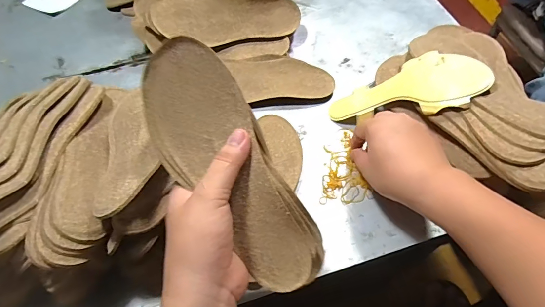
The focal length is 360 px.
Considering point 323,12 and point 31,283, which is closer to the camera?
point 31,283

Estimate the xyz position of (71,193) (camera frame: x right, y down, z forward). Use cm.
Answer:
(-21.4, 4.2, 38.7)

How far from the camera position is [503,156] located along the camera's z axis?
0.385m

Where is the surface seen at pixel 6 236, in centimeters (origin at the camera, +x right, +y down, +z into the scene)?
(-26.4, 8.3, 36.2)

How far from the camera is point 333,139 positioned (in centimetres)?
53.9

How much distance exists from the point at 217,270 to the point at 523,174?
1.089 ft

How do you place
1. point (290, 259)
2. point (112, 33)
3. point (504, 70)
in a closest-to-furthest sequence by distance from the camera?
point (290, 259) < point (504, 70) < point (112, 33)

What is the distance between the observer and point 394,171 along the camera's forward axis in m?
0.396

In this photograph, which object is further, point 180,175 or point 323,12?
point 323,12

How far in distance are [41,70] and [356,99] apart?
0.557 meters

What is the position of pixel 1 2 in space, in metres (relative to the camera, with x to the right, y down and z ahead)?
(-0.571, -0.318, 0.764)

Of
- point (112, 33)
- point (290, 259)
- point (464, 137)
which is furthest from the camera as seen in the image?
point (112, 33)

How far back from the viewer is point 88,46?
0.686m

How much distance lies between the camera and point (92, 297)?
0.409m

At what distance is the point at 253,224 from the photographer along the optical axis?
12.81 inches

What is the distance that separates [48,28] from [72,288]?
0.552 meters

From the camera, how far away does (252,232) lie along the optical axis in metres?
0.327

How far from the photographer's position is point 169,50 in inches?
12.98

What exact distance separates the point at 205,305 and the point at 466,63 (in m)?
0.409

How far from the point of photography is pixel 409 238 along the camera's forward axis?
0.454 m

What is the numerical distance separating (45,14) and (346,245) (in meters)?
0.746

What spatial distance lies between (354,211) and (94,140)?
0.343 meters

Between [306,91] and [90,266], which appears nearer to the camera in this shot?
[90,266]
